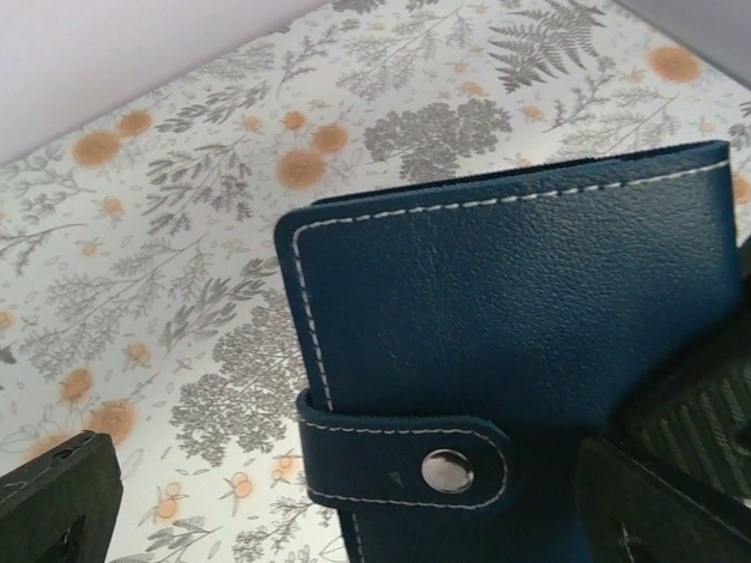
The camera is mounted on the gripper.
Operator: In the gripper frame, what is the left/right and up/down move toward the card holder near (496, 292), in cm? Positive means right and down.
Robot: [2.5, -3.1]
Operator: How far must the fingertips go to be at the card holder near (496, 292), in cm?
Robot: 4.1
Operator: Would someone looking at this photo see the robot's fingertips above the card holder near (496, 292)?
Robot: no
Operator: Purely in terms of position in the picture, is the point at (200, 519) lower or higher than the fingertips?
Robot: lower
